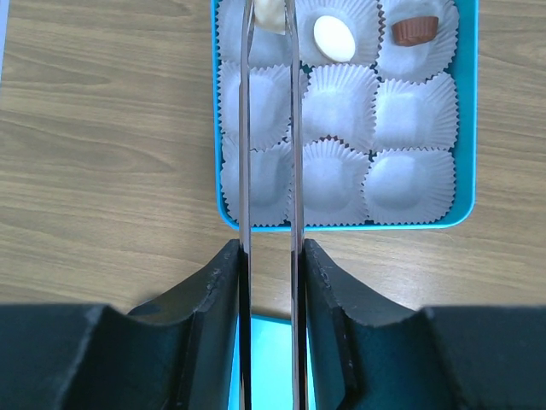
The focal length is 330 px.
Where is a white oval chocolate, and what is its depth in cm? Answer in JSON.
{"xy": [333, 38], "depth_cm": 25.8}
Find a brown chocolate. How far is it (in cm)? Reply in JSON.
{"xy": [415, 29], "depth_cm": 25.6}
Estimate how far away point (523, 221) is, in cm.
29.1
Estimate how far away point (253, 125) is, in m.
0.275
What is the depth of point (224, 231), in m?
0.299
